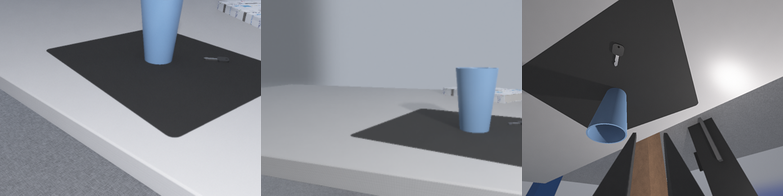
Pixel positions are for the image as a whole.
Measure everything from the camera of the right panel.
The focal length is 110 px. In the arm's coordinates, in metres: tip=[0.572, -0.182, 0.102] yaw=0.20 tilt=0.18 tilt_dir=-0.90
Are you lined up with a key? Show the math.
Key: at (617, 52)
Where the gripper would land: (644, 59)
Gap right in the picture ~ -0.049 m
Gap up in the picture ~ 0.016 m
Picture right, in the arm's axes = (cos(yaw), sin(yaw)) = (cos(0.20), sin(0.20)) = (0.980, 0.199)
Picture up, in the arm's axes = (-sin(yaw), cos(yaw)) = (-0.199, 0.980)
Move = gap right * picture right + gap up * picture up = -0.049 * (0.980, 0.199) + 0.016 * (-0.199, 0.980) = (-0.051, 0.006) m
Goal = tip + move = (0.572, -0.182) + (-0.051, 0.006) = (0.521, -0.176) m
Distance to move = sqrt((-0.051)**2 + 0.006**2) = 0.051 m
Lined up (within 0.02 m)? 0.051 >= 0.02, so no
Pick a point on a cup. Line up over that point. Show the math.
Cup: at (610, 116)
Where the gripper would land: (644, 59)
Gap right in the picture ~ -0.062 m
Gap up in the picture ~ -0.060 m
Picture right, in the arm's axes = (cos(yaw), sin(yaw)) = (cos(0.20), sin(0.20)) = (0.980, 0.199)
Picture up, in the arm's axes = (-sin(yaw), cos(yaw)) = (-0.199, 0.980)
Move = gap right * picture right + gap up * picture up = -0.062 * (0.980, 0.199) + (-0.060) * (-0.199, 0.980) = (-0.049, -0.071) m
Goal = tip + move = (0.572, -0.182) + (-0.049, -0.071) = (0.523, -0.253) m
Distance to move = sqrt((-0.049)**2 + (-0.071)**2) = 0.086 m
Lined up to begin with (within 0.02 m)? 0.086 >= 0.02, so no
